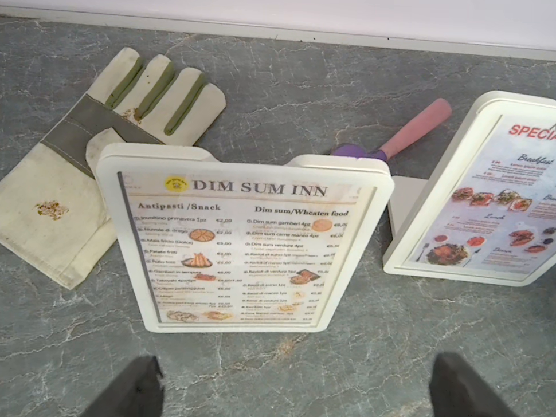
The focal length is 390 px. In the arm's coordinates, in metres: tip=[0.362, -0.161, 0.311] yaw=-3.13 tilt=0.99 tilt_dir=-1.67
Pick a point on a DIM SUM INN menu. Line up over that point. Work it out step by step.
DIM SUM INN menu: pixel (243, 244)
Spot straight below the gripper: (234, 386)
Error right in the image: about -0.005 m (as if seen from straight overhead; perspective puts the point's pixel right of the landing spot)
Error up in the image: about 0.079 m
Image right, in the arm's axes = (cos(yaw), sin(yaw)) = (cos(-3.13), sin(-3.13)) = (-1.000, -0.012)
Image up, in the arm's axes = (-sin(yaw), cos(yaw)) = (0.012, -1.000)
Move = error right * image right + error up * image up = -0.005 * (-1.000, -0.012) + 0.079 * (0.012, -1.000) = (0.006, -0.079) m
Target = tip + move = (0.362, -0.161) + (0.006, -0.079) = (0.368, -0.240) m
Length of the move = sqrt(0.006^2 + (-0.079)^2) = 0.079 m
Lined up before the move (within 0.02 m)? 0.079 >= 0.02, so no
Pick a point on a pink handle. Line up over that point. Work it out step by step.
Pink handle: pixel (430, 117)
Spot straight below the gripper: (234, 386)
Error right in the image: about 0.221 m
Error up in the image: about 0.270 m
Image right, in the arm's axes = (cos(yaw), sin(yaw)) = (cos(-3.13), sin(-3.13)) = (-1.000, -0.012)
Image up, in the arm's axes = (-sin(yaw), cos(yaw)) = (0.012, -1.000)
Move = error right * image right + error up * image up = 0.221 * (-1.000, -0.012) + 0.270 * (0.012, -1.000) = (-0.218, -0.273) m
Target = tip + move = (0.362, -0.161) + (-0.218, -0.273) = (0.144, -0.434) m
Length of the move = sqrt((-0.218)^2 + (-0.273)^2) = 0.349 m
Lined up before the move (within 0.02 m)? 0.349 >= 0.02, so no
